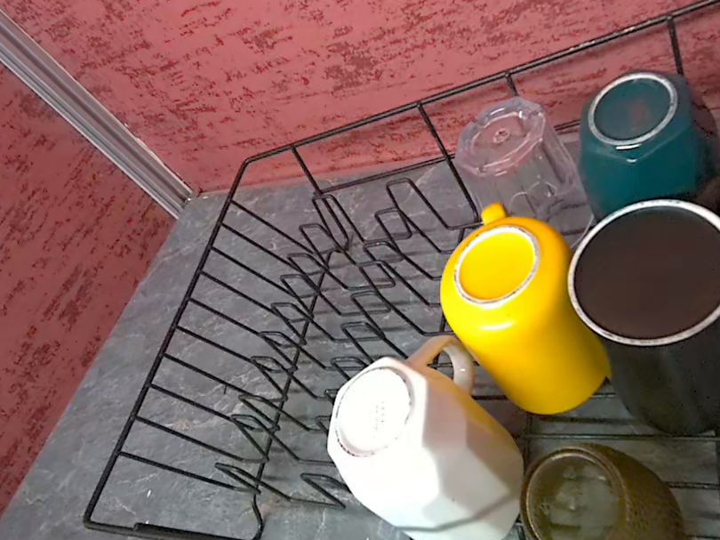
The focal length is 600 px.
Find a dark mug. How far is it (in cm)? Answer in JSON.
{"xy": [658, 261], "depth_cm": 29.2}
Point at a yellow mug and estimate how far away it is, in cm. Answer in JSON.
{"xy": [510, 313], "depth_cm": 31.9}
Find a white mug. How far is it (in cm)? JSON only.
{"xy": [427, 458], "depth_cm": 29.0}
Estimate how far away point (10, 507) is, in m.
0.69
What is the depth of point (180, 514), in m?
0.54
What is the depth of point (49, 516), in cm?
63.7
